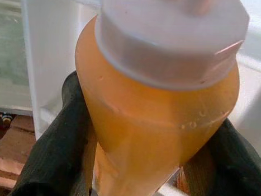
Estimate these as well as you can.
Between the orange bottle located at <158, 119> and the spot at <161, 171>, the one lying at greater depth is the spot at <161, 171>.
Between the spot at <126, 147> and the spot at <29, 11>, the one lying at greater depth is the spot at <29, 11>.
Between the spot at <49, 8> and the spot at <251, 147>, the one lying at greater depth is the spot at <49, 8>.
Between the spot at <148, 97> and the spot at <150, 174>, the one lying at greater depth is the spot at <150, 174>.
